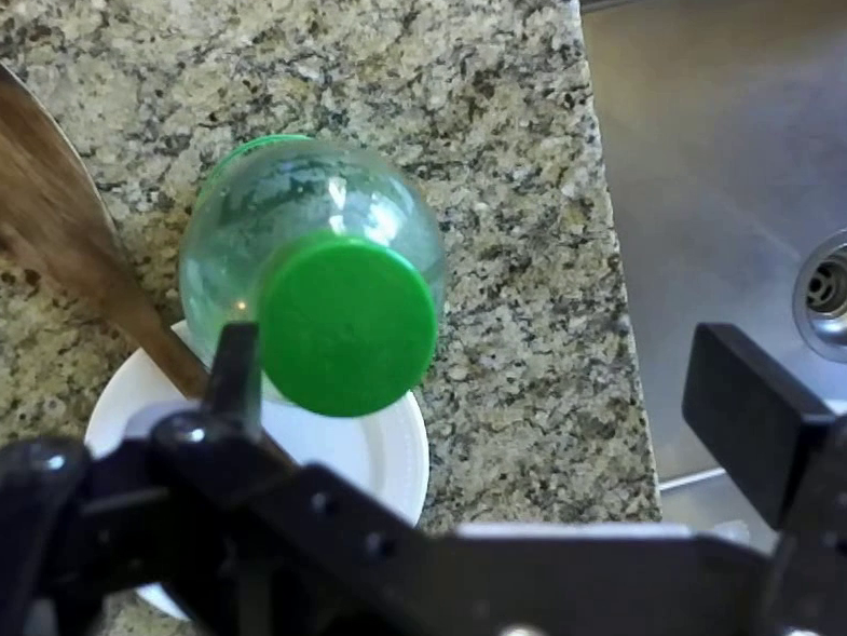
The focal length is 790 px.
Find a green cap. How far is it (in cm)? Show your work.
Position in the image: (347, 312)
Edges: (347, 237), (347, 416)
Apparent size = 416 - 237 = 179 px
Actual size ≈ 4.1 cm
Depth = focal length * actual size / apparent size = 790 * 4.1 / 179 = 18.1 cm
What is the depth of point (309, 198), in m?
0.21
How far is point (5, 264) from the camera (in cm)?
41.4
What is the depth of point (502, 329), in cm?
44.9
